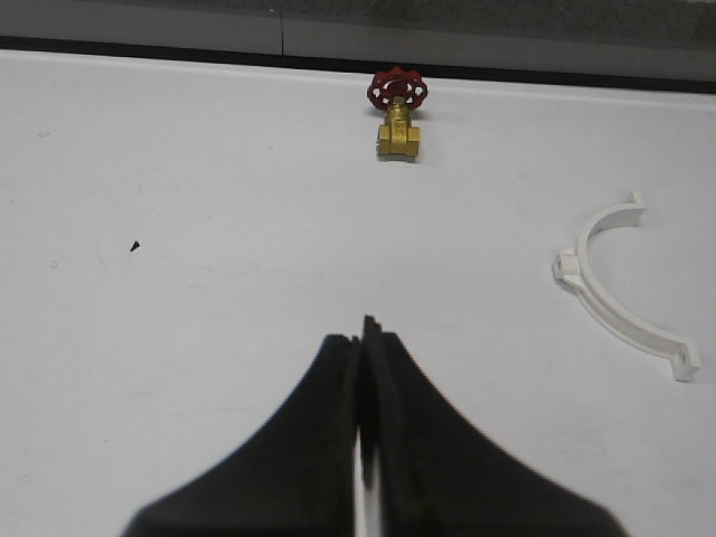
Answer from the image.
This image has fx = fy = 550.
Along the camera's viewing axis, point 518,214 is 17 inches out.
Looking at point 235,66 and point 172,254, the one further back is point 235,66.
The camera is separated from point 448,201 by 17 inches.
